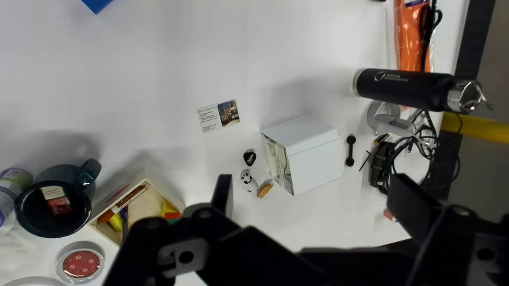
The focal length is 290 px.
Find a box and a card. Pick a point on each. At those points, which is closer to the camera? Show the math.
Box: at (303, 143), depth ≈ 54.6 cm
Card: at (218, 115), depth ≈ 61.4 cm
Compare the depths: 54.6 < 61.4
Closer: box
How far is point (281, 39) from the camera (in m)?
0.613
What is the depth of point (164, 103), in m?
0.570
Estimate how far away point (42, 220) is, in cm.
49.7
